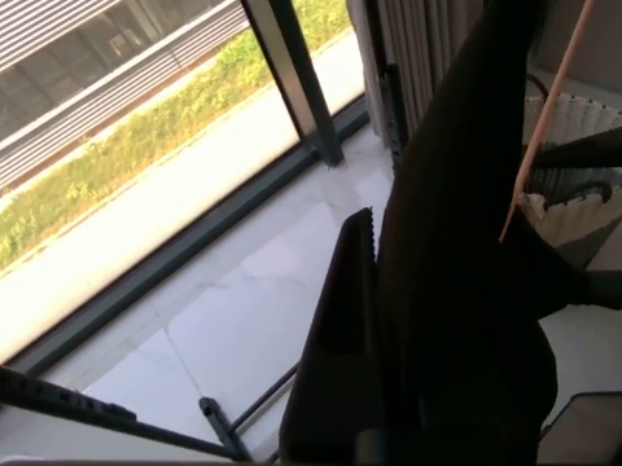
Give me the depth of pixel (57, 180). (in centimetres) Digits only.
=> 282
what is distance of pixel (110, 203) to the camera
(in centimetres) Digits only.
=> 298
Assess if pixel (169, 299) is at a larger distance from the camera than pixel (29, 176). Write 1 for yes and 0 for no.
=> 0
camera to pixel (353, 118) distance pls
(in centimetres) Digits only.
=> 125
Please compute the straight-line distance between pixel (110, 203) and pixel (263, 249). (in centimetres) Digits only.
=> 219
Could you tell me how far apart pixel (57, 180) and pixel (342, 159) really are, in centimetres? Digits only.
=> 231
Is pixel (342, 159) less than 60cm away from where the picture was taken? Write 1 for yes and 0 for no.
=> 0
